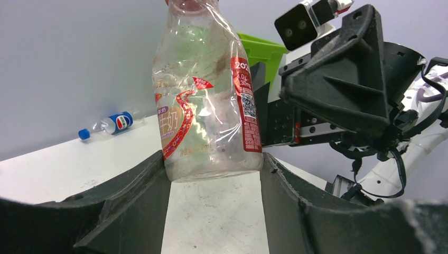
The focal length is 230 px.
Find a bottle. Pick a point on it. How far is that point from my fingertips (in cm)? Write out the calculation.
Where the fingertips would meet: at (214, 155), depth ~ 14.9 cm
Bottle: at (206, 106), depth ~ 11.7 cm
Forward = object depth - fingertip depth = 11.7 - 14.9 = -3.2 cm
Right of the fingertips ~ -0.3 cm
Down from the fingertips ~ -2.9 cm
Distance = sqrt(forward**2 + right**2 + down**2) = sqrt((-3.2)**2 + (-0.3)**2 + (-2.9)**2) = 4.3 cm
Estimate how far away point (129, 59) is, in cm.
75.8
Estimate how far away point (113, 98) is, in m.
0.764
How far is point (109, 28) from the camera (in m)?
0.661
